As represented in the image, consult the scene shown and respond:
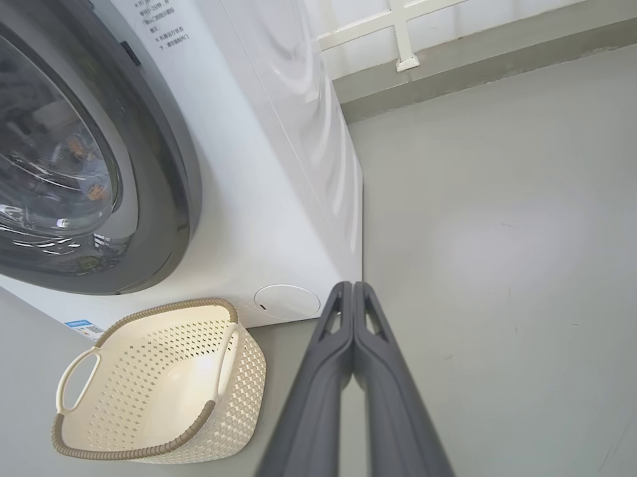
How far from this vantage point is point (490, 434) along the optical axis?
0.349m

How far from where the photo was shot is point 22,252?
44.7 centimetres

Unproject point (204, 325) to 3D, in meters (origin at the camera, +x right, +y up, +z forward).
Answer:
(-0.187, -0.146, 0.551)

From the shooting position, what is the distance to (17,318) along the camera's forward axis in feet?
3.195

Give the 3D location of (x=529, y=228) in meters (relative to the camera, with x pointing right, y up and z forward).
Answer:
(0.355, 0.015, 0.519)

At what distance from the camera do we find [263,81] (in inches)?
13.08

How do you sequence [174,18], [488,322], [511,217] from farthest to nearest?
[511,217]
[488,322]
[174,18]

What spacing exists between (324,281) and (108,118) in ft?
1.015

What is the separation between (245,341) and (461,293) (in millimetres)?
332

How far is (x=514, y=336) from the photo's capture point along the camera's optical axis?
41.2 cm

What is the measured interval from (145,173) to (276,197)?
5.02 inches

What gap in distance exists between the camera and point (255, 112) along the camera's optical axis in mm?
305

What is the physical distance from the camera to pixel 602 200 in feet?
1.631

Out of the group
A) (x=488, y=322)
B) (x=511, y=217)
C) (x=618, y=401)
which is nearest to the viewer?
(x=618, y=401)

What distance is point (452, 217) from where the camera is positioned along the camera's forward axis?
0.607m

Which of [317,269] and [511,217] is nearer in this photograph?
[317,269]

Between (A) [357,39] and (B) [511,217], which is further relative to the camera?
(A) [357,39]

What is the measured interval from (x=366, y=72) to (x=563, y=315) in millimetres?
941

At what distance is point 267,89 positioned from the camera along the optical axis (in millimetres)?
338

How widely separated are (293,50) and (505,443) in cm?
54.9

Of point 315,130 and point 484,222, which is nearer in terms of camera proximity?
point 315,130

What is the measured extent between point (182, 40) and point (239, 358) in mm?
371

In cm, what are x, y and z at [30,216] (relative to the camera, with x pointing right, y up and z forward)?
(-38.9, 3.0, 45.5)
